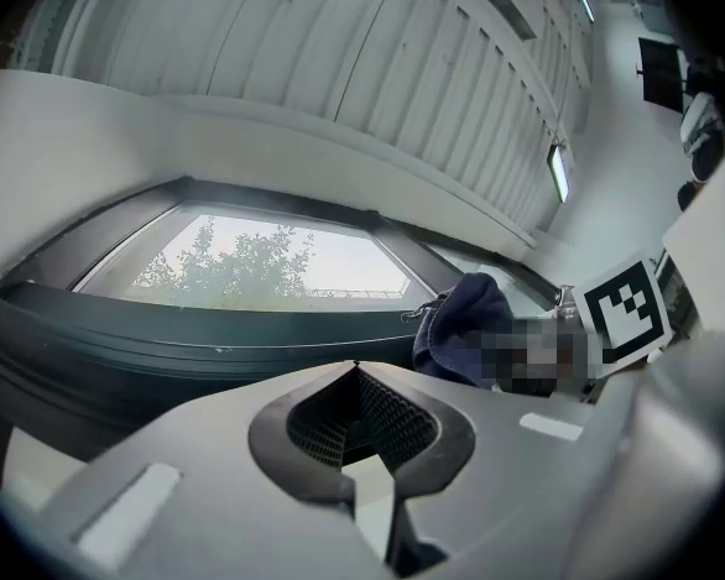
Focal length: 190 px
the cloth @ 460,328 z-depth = 17 cm
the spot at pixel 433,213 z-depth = 118 cm
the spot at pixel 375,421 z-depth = 9 cm
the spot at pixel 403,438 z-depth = 7 cm
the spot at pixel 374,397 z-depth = 9 cm
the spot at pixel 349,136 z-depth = 77 cm
